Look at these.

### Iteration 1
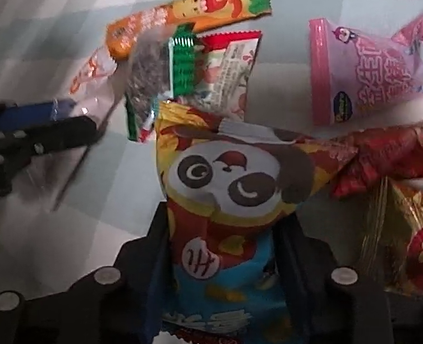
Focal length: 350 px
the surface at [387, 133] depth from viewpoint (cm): 11.6

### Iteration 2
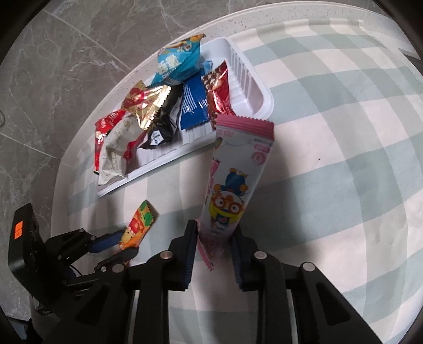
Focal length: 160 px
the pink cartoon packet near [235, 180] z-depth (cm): 7.6
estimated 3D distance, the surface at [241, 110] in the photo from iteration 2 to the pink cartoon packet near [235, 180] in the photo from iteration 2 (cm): 11.4
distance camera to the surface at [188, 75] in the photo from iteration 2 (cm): 15.8
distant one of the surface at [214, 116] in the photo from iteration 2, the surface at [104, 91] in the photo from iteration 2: surface at [104, 91] in the photo from iteration 2
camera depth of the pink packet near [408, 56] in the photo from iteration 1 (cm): 12.3
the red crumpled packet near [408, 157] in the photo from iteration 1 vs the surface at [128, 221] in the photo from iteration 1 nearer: red crumpled packet near [408, 157] in the photo from iteration 1
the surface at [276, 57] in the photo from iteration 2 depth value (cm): 15.8
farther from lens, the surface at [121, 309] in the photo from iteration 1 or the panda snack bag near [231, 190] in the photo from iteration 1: panda snack bag near [231, 190] in the photo from iteration 1
